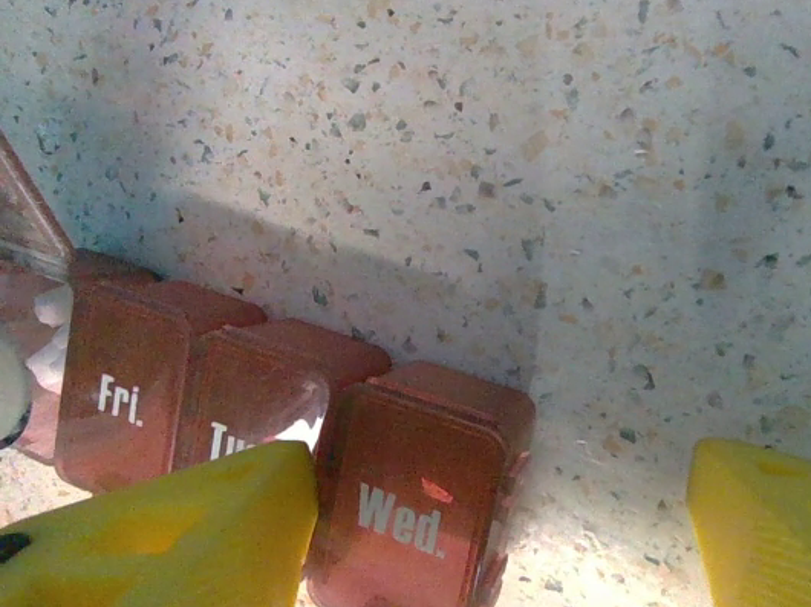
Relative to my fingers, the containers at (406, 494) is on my left.
